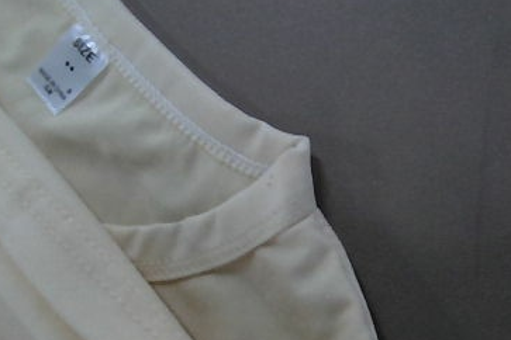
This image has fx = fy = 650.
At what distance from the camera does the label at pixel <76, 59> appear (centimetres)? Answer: 21.6cm, roughly.
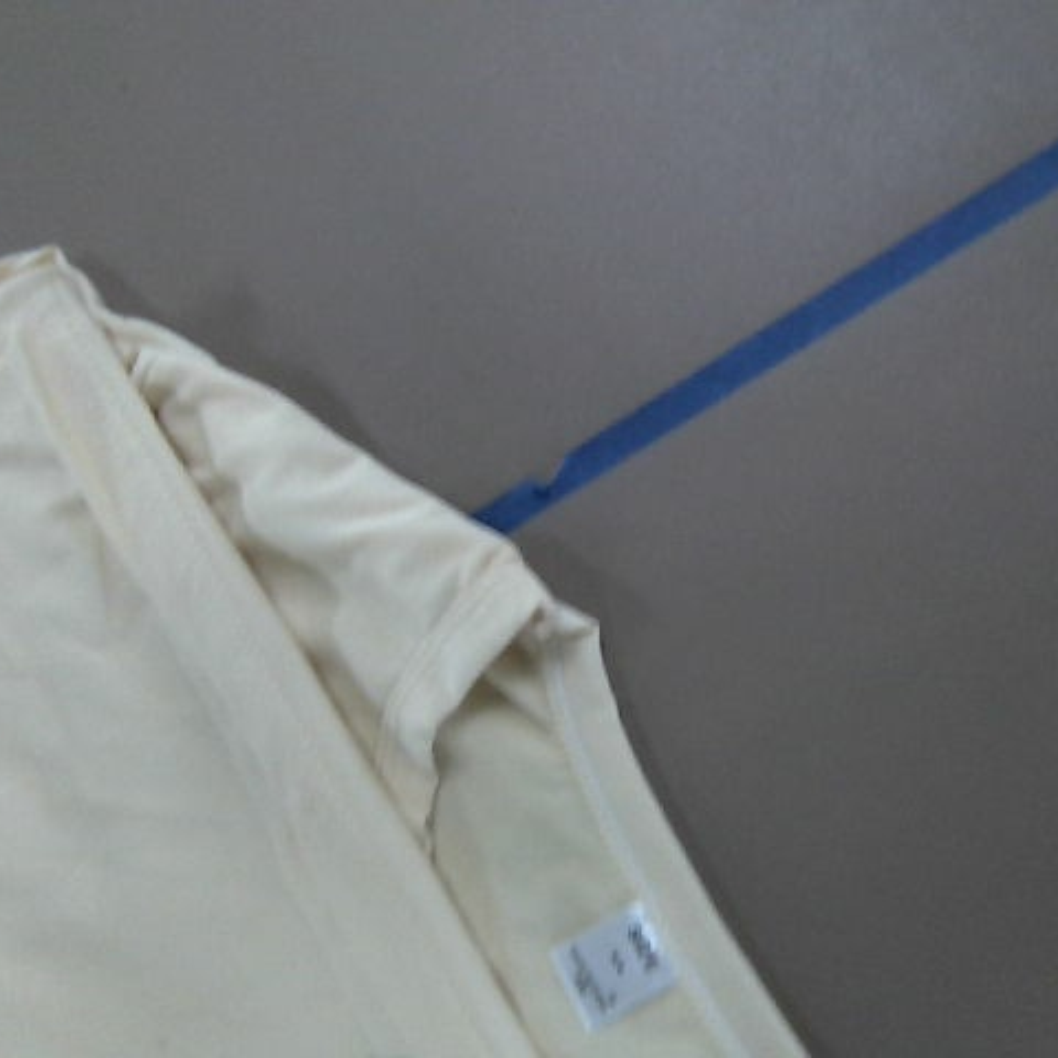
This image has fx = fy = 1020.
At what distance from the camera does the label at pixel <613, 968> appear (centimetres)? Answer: 24.1cm, roughly.
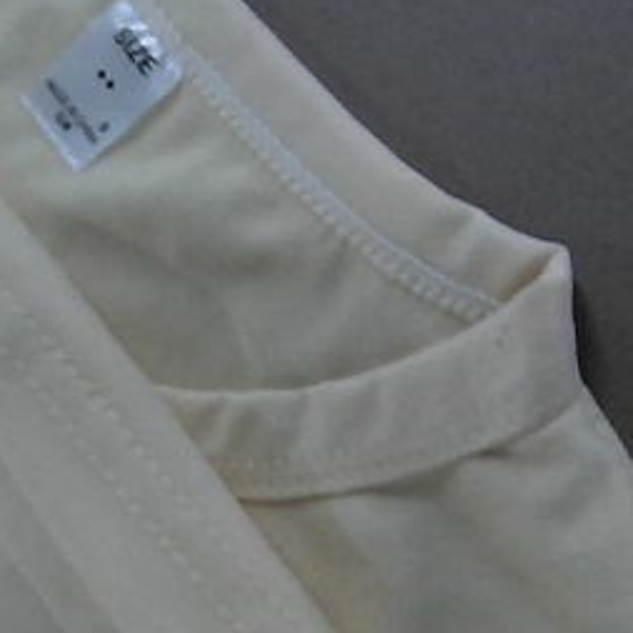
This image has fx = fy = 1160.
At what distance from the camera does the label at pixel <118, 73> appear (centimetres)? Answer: 20.1cm, roughly.
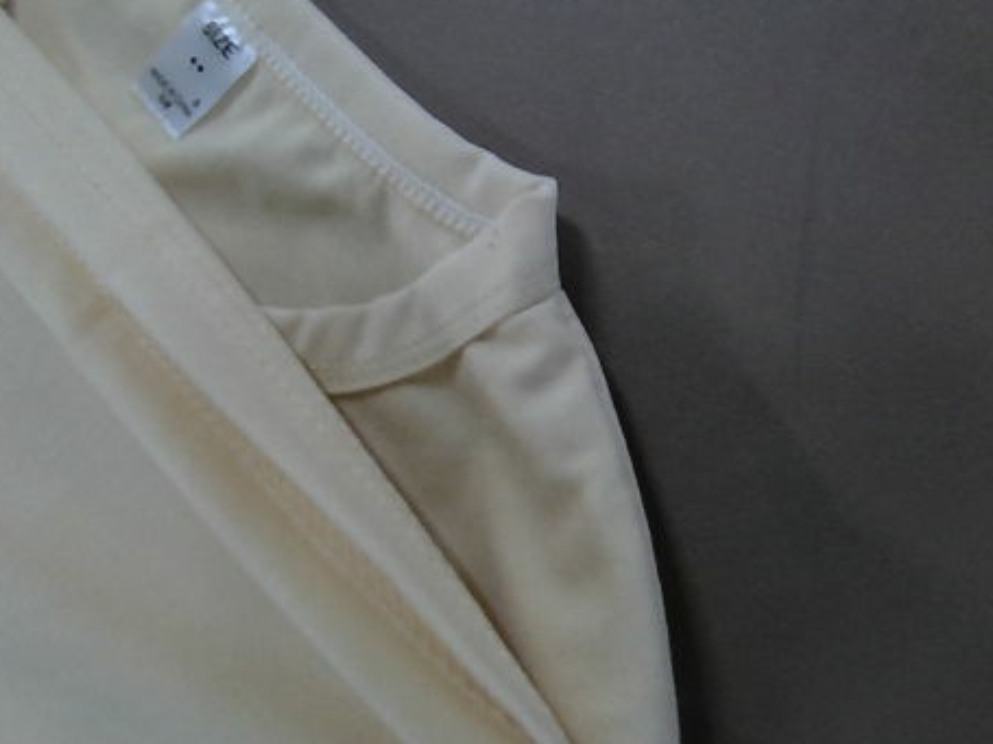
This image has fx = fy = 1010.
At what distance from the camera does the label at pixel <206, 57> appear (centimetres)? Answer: 21.9cm, roughly.
